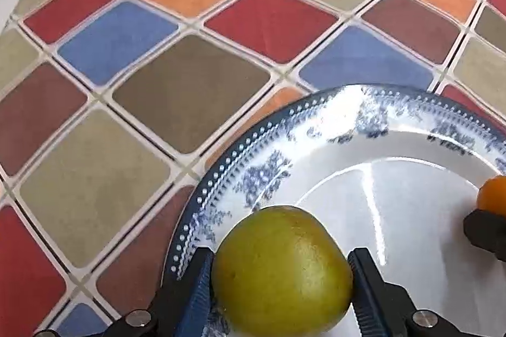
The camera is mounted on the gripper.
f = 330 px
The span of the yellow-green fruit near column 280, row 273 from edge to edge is 40 millimetres.
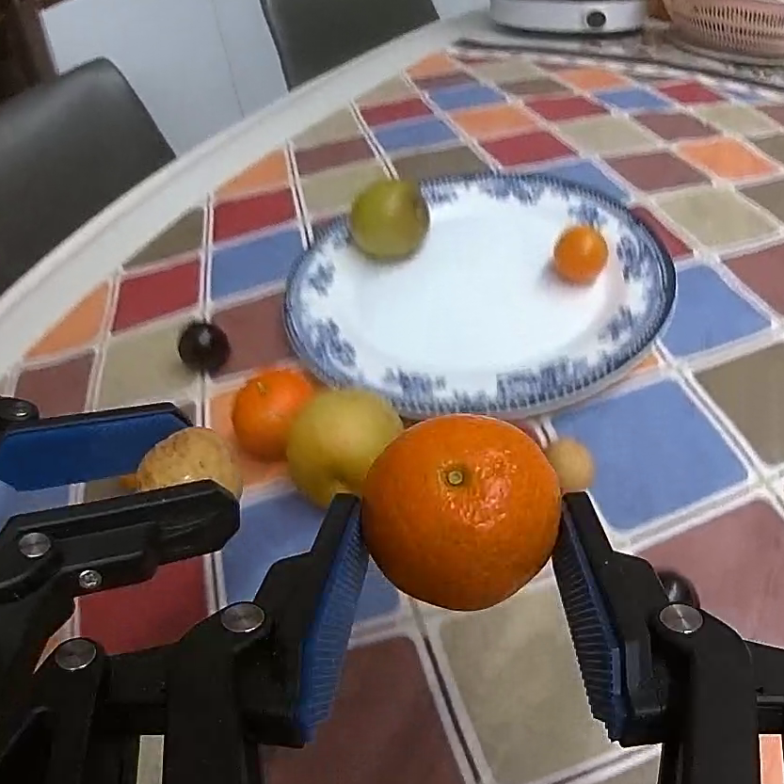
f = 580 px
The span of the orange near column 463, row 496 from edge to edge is 38 millimetres.
